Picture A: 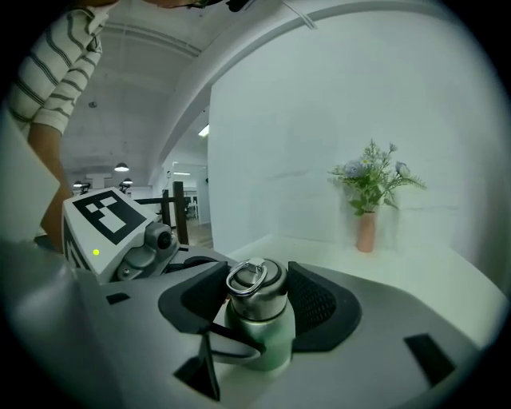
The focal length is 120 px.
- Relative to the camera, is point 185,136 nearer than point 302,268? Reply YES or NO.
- NO
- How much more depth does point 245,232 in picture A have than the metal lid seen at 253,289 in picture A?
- 0.627 meters
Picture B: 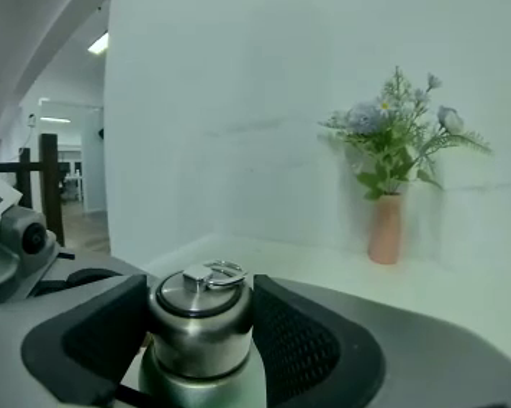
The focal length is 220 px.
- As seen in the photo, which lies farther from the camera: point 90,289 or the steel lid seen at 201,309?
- the steel lid seen at 201,309
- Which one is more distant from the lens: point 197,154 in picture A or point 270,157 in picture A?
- point 197,154 in picture A
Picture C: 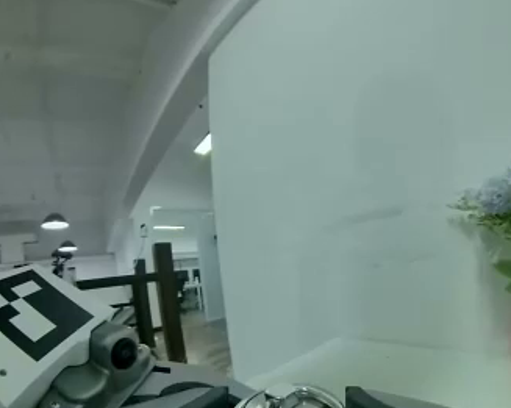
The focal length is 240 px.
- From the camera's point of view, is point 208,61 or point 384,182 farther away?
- point 208,61
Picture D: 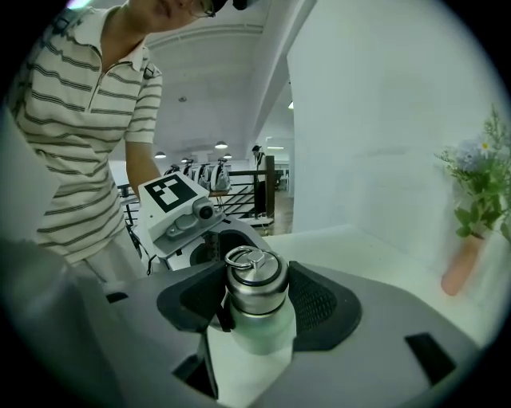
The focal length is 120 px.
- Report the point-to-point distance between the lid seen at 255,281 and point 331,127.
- 0.679 meters
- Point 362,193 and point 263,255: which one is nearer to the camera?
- point 263,255
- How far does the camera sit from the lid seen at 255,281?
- 0.074 meters
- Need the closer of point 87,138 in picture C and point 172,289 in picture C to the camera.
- point 172,289 in picture C
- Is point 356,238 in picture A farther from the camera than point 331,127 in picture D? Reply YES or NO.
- NO
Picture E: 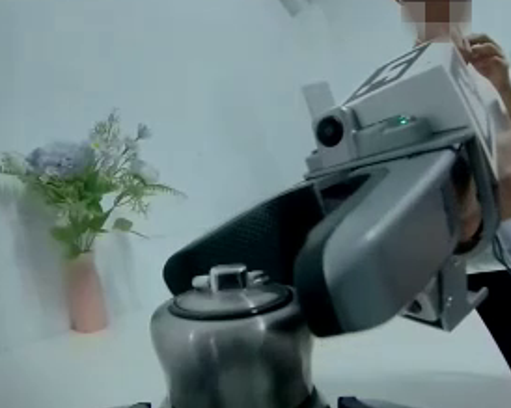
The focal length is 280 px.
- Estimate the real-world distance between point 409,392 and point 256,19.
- 1.355 meters
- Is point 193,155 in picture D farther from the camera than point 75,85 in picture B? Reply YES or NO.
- YES
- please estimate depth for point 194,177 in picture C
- 4.716 meters
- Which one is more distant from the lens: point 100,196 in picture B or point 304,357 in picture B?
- point 100,196 in picture B
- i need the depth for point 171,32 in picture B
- 0.547 meters
